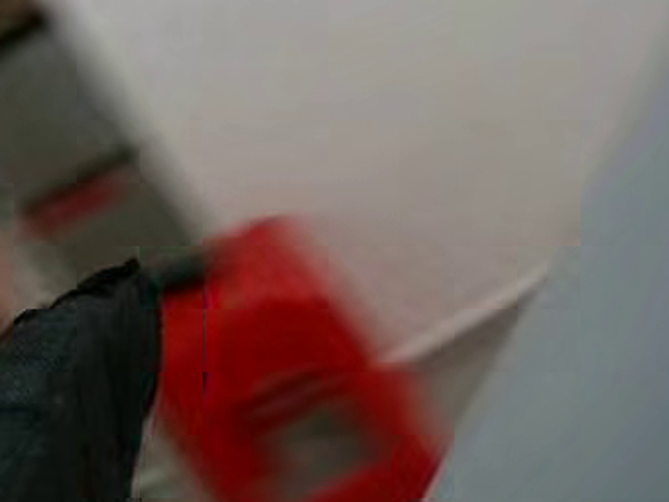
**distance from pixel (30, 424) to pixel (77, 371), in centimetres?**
0.8 centimetres.

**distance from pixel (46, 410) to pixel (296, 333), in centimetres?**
91.6 centimetres.

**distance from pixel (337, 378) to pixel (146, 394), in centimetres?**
92.3 centimetres.

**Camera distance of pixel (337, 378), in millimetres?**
1008 millimetres.

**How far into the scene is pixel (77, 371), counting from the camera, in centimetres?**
7.7 centimetres.

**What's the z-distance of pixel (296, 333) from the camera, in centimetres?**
98.3 centimetres.

